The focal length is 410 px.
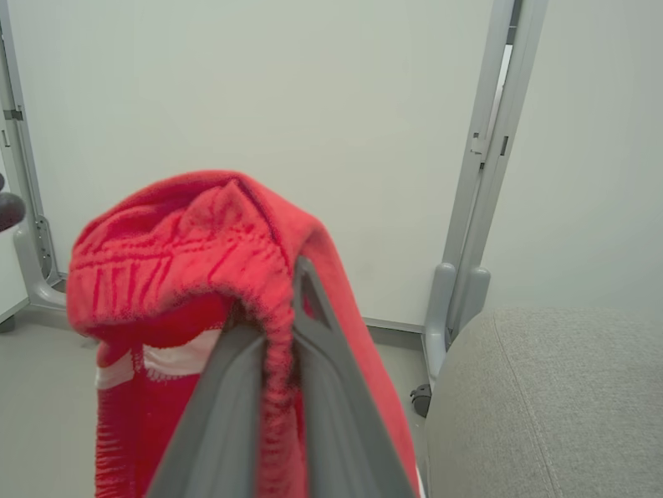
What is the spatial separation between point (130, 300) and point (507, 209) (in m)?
0.83

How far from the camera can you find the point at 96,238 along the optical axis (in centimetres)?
10.1

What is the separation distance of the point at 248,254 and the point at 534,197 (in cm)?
82.7

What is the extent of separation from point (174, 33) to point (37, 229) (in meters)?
0.58

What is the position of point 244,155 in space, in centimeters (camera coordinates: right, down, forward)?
(-18.1, -19.5, 82.8)

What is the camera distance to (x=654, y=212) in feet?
2.63

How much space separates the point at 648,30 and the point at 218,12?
0.71m

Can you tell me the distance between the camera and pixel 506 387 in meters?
0.43

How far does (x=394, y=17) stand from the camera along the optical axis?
0.71 meters

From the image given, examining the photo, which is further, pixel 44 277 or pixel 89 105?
pixel 44 277

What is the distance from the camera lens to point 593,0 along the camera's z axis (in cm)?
68.4

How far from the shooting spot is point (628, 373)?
41.4 centimetres

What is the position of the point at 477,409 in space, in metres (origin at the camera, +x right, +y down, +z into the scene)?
(0.144, 0.161, 0.442)

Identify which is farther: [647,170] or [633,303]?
[633,303]

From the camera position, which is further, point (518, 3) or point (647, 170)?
point (647, 170)

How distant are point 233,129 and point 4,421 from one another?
703 mm

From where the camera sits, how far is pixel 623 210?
0.81m

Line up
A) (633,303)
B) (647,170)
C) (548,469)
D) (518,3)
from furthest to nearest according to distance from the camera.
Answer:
(633,303) > (647,170) > (518,3) > (548,469)

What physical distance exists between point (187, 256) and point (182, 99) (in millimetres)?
809

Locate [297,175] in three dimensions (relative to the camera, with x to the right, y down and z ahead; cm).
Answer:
(-7.2, -15.1, 83.7)

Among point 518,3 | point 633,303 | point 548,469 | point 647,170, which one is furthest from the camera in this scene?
point 633,303

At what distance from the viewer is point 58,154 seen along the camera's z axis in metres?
0.85

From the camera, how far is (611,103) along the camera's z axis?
740mm
